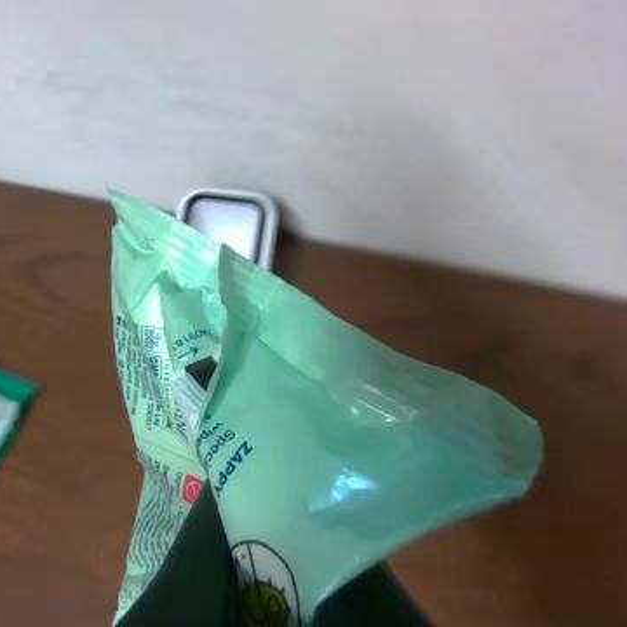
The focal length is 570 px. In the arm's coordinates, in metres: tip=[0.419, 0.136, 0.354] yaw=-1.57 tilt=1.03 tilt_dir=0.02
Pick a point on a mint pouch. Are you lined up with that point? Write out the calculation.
Mint pouch: at (288, 438)
Spot straight below the gripper: (263, 518)
Gap right in the picture ~ 0.004 m
Gap up in the picture ~ 0.005 m
Picture right, in the arm's axes = (cos(yaw), sin(yaw)) = (cos(-1.57), sin(-1.57)) = (0.001, -1.000)
Picture up, in the arm's axes = (-sin(yaw), cos(yaw)) = (1.000, 0.001)
Move = gap right * picture right + gap up * picture up = 0.004 * (0.001, -1.000) + 0.005 * (1.000, 0.001) = (0.005, -0.004) m
Goal = tip + move = (0.419, 0.136) + (0.005, -0.004) = (0.424, 0.132) m
Length of the move = sqrt(0.005**2 + (-0.004)**2) = 0.006 m
Lined up (within 0.02 m)? 0.006 < 0.02, so yes
